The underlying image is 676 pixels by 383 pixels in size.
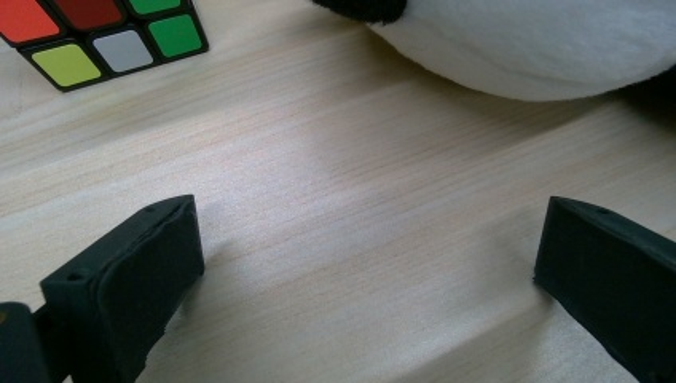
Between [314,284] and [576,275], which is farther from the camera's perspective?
[314,284]

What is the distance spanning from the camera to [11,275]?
0.315 ft

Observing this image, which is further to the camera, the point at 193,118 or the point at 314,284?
the point at 193,118

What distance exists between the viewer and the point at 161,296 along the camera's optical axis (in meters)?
0.07

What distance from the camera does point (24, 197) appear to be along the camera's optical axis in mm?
106

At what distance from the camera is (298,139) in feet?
0.38

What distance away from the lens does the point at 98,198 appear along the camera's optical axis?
0.349 ft

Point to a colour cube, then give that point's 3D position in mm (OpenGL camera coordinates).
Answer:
(96, 31), at (-79, 52, -112)

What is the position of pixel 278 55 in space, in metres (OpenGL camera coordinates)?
(-0.023, 0.053, -0.133)

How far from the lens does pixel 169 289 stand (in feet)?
0.23

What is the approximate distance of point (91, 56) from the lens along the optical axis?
0.12m

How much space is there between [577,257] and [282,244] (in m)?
0.07

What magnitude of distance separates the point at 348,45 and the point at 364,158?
5.2 centimetres

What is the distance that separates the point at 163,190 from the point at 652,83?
172 millimetres

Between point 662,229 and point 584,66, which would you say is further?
point 662,229

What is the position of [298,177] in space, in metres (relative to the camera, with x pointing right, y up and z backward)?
(-0.012, 0.004, -0.109)

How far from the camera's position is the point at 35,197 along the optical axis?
0.11m

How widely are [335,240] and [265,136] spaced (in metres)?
0.04
